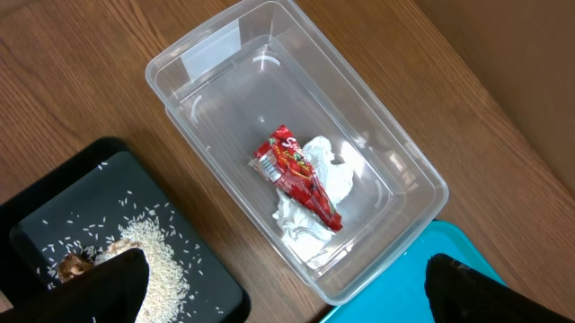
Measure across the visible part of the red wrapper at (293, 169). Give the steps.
Real span ~ 12.2 cm
Edge pixels: (266, 142), (340, 217)
Span in the image = sqrt((340 - 266)**2 + (217 - 142)**2) = 105 px
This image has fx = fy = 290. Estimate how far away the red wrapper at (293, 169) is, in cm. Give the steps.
Depth = focal length * real span / span in the image = 290 * 12.2 / 105 = 33.7 cm
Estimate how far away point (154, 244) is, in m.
0.362
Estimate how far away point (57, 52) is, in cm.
38.6
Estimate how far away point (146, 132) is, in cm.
38.6
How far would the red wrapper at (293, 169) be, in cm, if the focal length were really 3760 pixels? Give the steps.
Depth = focal length * real span / span in the image = 3760 * 12.2 / 105 = 436.9 cm
